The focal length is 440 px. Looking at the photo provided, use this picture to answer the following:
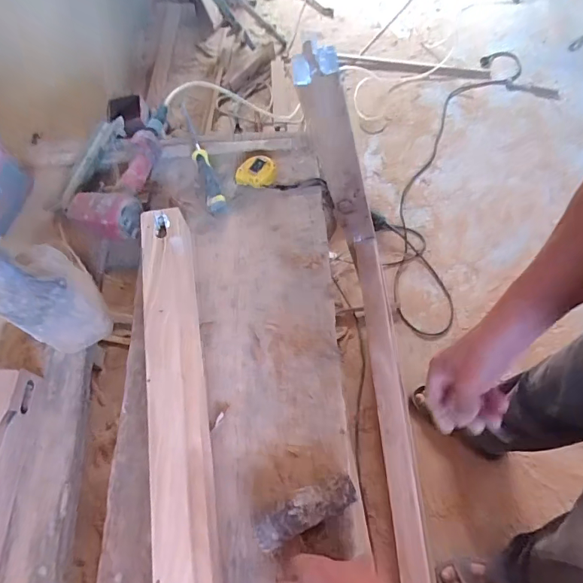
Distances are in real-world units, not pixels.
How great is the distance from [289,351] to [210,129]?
52.71 inches

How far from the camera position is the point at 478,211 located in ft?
5.073

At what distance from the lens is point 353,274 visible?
1467mm

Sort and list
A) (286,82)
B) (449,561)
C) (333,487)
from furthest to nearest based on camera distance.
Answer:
(286,82) → (449,561) → (333,487)

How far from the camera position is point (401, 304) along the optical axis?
1.412 m

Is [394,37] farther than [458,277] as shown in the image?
Yes

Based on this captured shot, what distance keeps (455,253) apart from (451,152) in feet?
1.304

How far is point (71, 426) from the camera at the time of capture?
59.3 cm

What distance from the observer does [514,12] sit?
70.89 inches

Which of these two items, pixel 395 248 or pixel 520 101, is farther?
pixel 520 101

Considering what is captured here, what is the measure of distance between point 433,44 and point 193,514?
2.005 metres

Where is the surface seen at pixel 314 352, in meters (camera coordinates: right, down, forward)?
(0.034, 0.088, 0.627)

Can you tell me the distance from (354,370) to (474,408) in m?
0.948

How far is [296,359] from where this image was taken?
620 mm

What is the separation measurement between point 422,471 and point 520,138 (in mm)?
1247

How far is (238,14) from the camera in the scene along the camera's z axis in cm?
185.0

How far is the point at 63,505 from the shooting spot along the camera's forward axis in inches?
21.68

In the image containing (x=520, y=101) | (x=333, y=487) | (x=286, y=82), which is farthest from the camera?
(x=286, y=82)

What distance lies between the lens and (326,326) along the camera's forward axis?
0.653m

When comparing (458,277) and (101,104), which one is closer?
(458,277)

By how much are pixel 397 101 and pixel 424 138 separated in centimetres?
17.2

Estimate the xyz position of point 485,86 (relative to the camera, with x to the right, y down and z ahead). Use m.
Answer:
(0.761, -0.802, 1.710)

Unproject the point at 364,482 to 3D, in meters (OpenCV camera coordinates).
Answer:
(0.203, 0.530, 1.209)
